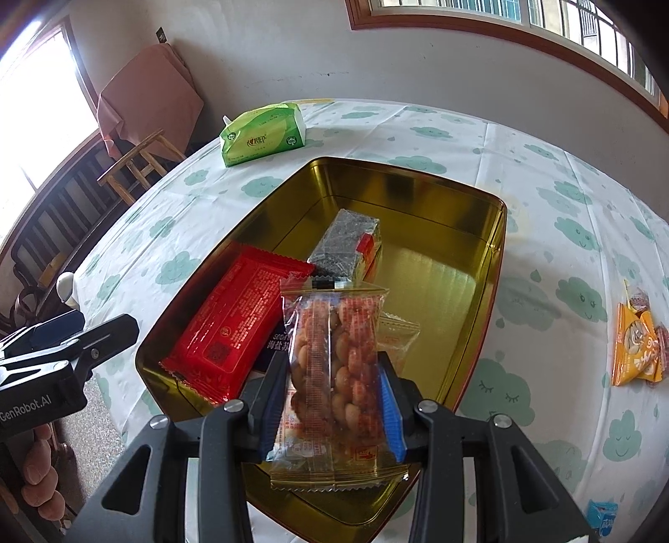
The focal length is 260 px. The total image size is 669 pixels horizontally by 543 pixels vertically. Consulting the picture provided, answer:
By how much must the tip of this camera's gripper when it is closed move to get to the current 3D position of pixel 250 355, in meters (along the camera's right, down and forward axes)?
(-0.047, 0.003, 0.013)

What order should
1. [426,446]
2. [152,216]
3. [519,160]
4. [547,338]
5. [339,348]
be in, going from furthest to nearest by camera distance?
[152,216]
[519,160]
[547,338]
[339,348]
[426,446]

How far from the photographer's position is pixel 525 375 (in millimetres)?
127

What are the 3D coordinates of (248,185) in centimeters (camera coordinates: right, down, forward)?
(-10.7, -13.8, 31.2)

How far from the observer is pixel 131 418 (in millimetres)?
157

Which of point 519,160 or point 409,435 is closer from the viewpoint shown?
point 409,435

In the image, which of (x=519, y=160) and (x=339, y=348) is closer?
(x=339, y=348)

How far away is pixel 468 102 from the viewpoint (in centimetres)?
74.3

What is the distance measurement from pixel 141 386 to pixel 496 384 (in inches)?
11.02

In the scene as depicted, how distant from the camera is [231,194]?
309 millimetres

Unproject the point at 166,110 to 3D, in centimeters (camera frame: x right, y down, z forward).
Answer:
(-129.5, -141.8, 136.2)

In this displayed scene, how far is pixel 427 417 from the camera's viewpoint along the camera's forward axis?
0.069 metres

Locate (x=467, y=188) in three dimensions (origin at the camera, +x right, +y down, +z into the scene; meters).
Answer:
(0.103, -0.075, 0.162)

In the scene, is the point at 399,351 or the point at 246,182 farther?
the point at 246,182

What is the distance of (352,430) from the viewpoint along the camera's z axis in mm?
91

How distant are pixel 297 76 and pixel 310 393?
5.209 ft

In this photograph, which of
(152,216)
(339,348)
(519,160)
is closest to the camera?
(339,348)

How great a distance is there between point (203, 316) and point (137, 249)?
258mm

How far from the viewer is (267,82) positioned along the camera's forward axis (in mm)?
1191

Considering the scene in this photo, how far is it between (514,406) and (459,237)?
0.144 metres

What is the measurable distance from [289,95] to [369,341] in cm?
163.7

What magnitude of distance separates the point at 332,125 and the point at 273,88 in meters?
1.309

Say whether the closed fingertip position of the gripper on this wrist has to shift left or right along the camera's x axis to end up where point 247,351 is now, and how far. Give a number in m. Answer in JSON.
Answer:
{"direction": "left", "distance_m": 0.049}

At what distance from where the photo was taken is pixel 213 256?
0.559ft

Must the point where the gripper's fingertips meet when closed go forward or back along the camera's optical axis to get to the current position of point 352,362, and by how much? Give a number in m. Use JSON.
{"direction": "back", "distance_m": 0.026}

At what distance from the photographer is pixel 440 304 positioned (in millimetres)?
170

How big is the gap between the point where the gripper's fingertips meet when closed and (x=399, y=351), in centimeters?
4.1
